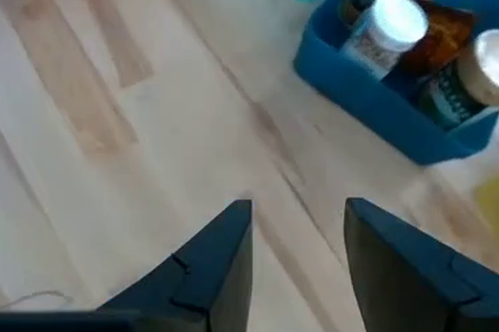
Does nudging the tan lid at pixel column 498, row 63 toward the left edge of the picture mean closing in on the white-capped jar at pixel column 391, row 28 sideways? Yes
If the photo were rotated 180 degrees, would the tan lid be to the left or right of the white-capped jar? Left
